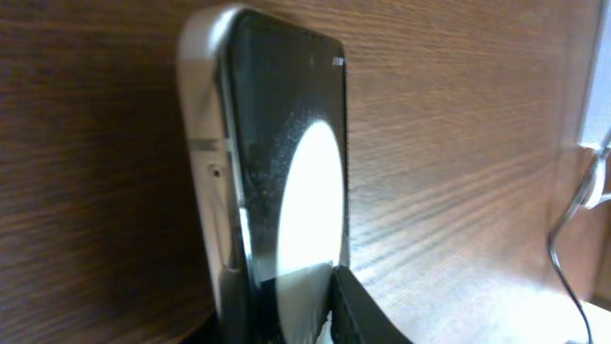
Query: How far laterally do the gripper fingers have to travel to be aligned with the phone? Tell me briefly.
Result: 0.9 centimetres to the left.
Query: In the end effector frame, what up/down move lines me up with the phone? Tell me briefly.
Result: Nudge it 6.3 centimetres up.
